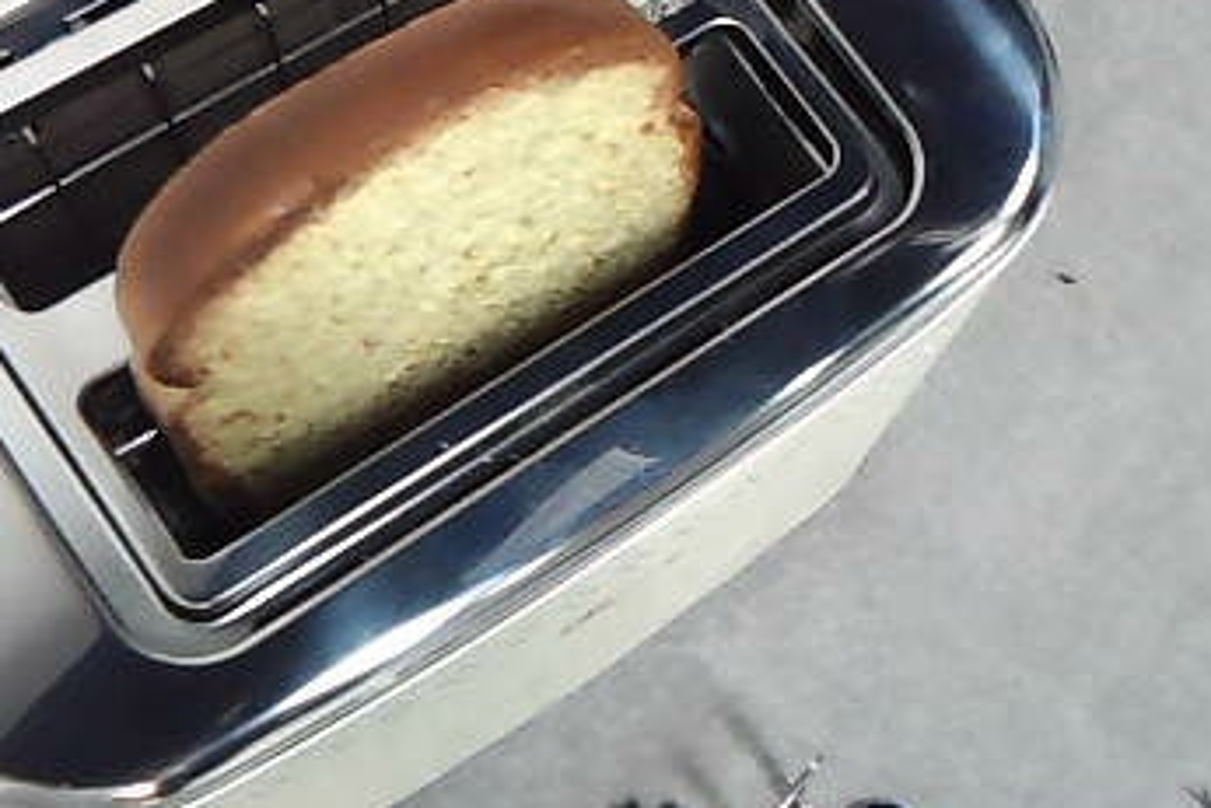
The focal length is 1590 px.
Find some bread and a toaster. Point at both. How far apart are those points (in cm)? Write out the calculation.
Bread: at (411, 218), depth ≈ 24.9 cm
Toaster: at (120, 666), depth ≈ 26.1 cm
Difference across the image ≈ 8.6 cm
Depth difference = 26.1 − 24.9 = 1.2 cm
Straight-line distance = √(difference across the image² + depth difference²) = √(8.6² + 1.2²) = 8.7 cm
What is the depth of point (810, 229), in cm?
29.2
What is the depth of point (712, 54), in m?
0.309
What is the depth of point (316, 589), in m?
0.266
